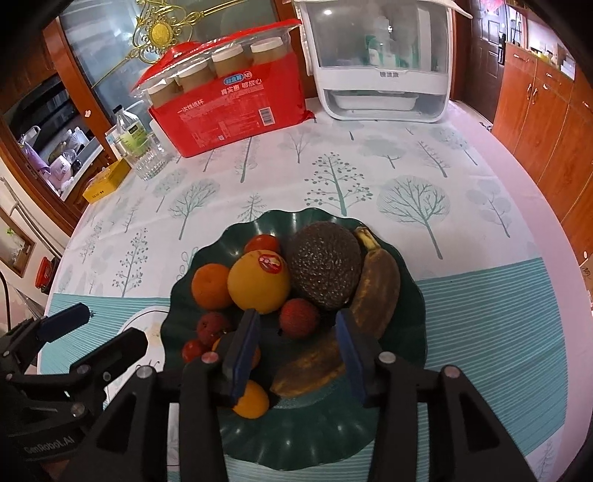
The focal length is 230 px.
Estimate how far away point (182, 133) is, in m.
0.360
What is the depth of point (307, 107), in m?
0.434
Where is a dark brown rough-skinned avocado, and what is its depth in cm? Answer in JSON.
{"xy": [325, 264], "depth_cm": 16.4}
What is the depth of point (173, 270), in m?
0.264
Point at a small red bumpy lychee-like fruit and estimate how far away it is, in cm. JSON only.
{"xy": [298, 317], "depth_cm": 16.6}
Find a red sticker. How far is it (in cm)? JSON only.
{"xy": [270, 264], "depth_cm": 17.6}
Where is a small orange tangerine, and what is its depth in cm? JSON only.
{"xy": [251, 399], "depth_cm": 14.2}
